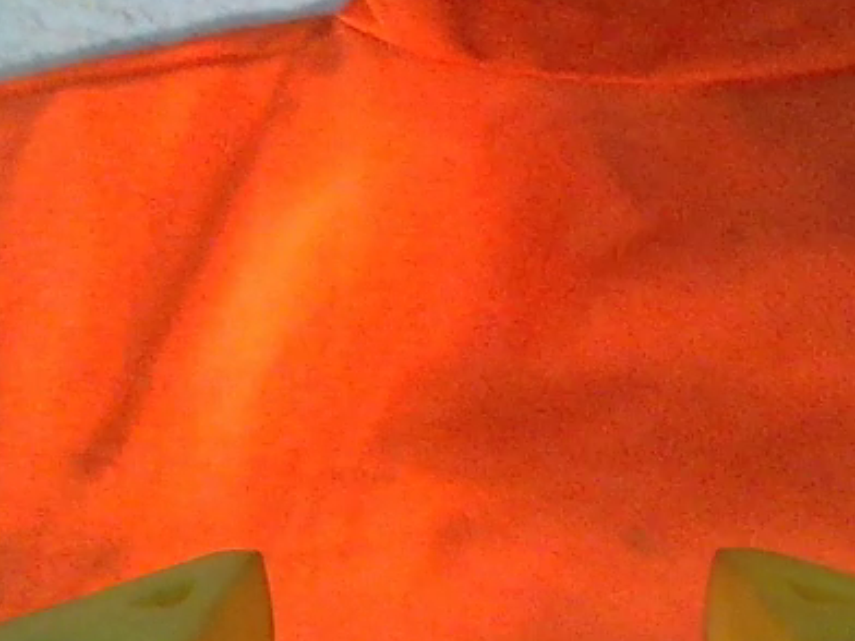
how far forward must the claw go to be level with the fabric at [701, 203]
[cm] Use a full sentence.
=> Counting only the direction the gripper points, the fabric is ahead of the jaw tips by 10.6 cm.
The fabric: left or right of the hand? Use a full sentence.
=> With respect to the fingers, the fabric is located on the right.
